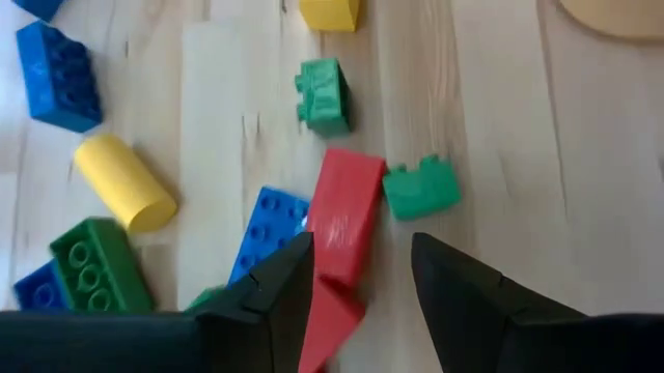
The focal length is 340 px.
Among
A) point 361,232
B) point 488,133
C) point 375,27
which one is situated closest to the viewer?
point 361,232

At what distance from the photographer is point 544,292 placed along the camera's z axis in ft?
0.54

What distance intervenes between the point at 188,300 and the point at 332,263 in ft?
0.34

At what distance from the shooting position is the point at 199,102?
0.714 feet

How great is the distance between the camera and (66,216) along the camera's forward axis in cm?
22.8

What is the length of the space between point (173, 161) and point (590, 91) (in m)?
0.24

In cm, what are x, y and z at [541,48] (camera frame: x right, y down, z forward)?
(11.1, -7.6, 18.0)

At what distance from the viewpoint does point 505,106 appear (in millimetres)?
180

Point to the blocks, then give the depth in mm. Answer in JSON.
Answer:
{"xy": [341, 211], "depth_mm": 161}

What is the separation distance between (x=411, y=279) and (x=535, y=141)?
0.10 m

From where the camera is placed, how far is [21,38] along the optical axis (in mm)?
212

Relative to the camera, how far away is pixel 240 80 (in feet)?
0.70

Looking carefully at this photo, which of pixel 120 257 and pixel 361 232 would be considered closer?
pixel 361 232

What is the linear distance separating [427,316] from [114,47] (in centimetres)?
27.1

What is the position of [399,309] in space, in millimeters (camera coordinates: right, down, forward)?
(35, 64, 178)

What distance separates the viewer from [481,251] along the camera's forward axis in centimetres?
17.3

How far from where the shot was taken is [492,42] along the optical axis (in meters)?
0.18

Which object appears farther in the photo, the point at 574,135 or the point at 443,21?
the point at 443,21
